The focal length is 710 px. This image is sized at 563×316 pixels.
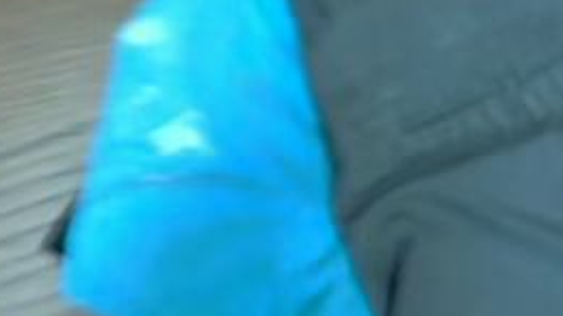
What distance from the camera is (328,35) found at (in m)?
0.305

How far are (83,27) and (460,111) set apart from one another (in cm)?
17.5

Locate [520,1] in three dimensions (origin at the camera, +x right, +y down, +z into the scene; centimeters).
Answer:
(11.0, -7.3, 33.6)

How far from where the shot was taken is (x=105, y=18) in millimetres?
321

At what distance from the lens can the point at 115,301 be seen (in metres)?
0.309

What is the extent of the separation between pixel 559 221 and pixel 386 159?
8.1cm

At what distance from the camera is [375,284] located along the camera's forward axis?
0.305 meters

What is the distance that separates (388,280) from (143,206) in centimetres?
10.9

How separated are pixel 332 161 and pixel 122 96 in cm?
9.9

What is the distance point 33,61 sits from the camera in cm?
31.3

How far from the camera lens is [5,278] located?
0.303 m

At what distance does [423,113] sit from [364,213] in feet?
0.168

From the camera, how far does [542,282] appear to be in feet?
1.037

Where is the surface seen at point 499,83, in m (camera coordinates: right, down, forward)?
(0.096, -0.034, 0.326)

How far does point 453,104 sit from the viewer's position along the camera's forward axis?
1.043 ft

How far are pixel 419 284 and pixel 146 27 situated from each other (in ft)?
0.544

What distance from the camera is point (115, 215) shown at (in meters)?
0.304

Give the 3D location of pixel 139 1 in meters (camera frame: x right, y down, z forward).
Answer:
(-0.068, -0.074, 0.325)
